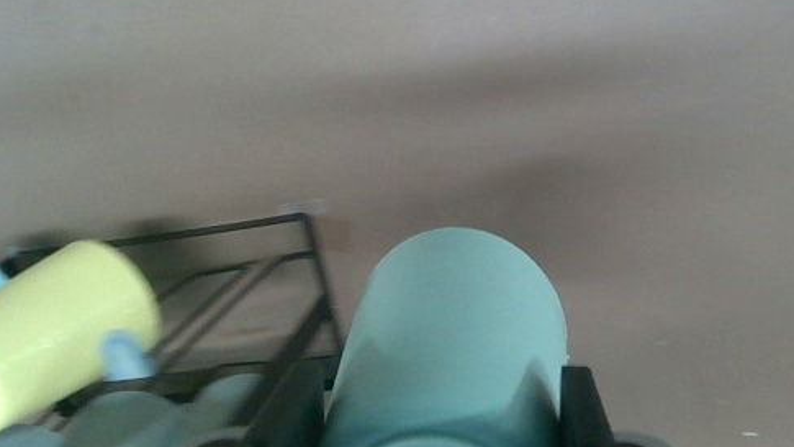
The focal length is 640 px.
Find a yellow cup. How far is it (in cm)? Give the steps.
Position in the image: (30, 339)
Endpoints: (8, 283), (75, 390)
Apparent size = sqrt((75 - 8)^2 + (390 - 283)^2) = 126 px
Real size: about 6.7 cm
Distance from the camera = focal length * real size / apparent size = 640 * 6.7 / 126 = 34.0 cm
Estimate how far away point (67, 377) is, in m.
0.328
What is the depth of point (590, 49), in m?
0.390
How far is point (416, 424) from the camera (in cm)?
12.6
